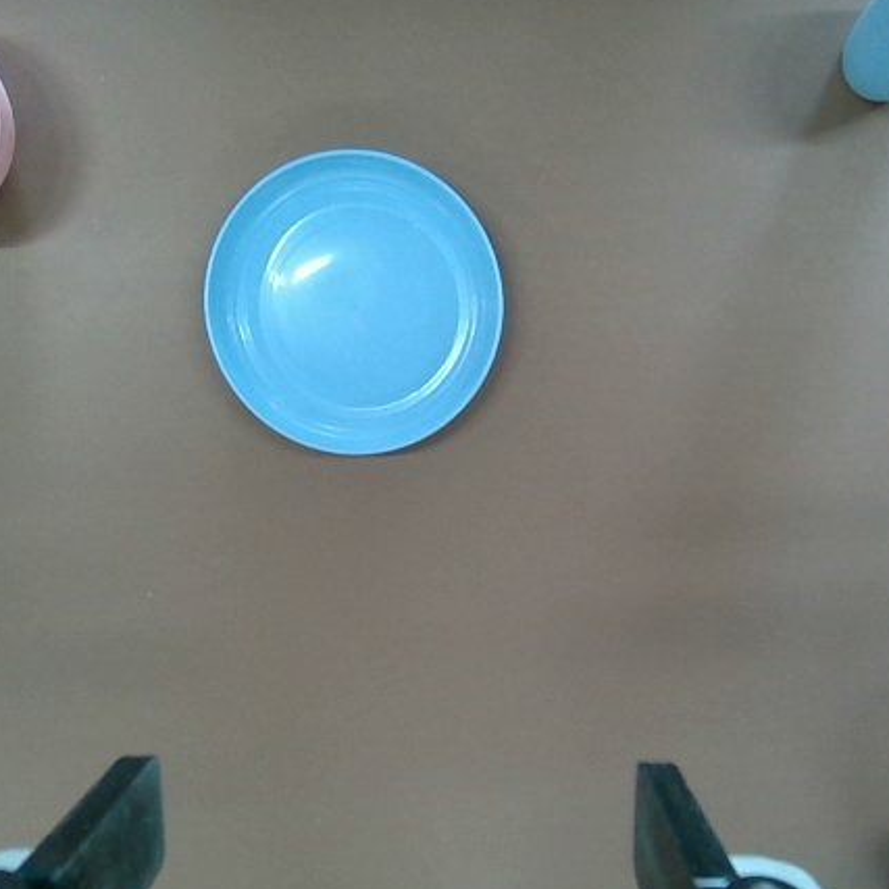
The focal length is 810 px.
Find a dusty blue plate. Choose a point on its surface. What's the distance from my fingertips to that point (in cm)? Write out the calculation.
Where the fingertips would meet: at (406, 781), depth ≈ 16.4 cm
Dusty blue plate: at (354, 300), depth ≈ 55.6 cm
Ahead = object depth - fingertip depth = 55.6 - 16.4 = 39.2 cm
Right of the fingertips ≈ -6.1 cm
Down from the fingertips ≈ -18.9 cm
Straight-line distance = √(ahead² + right² + down²) = √(39.2² + (-6.1)² + (-18.9)²) = 43.9 cm
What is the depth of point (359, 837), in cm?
63.3
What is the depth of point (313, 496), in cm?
58.5
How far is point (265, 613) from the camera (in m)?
0.600
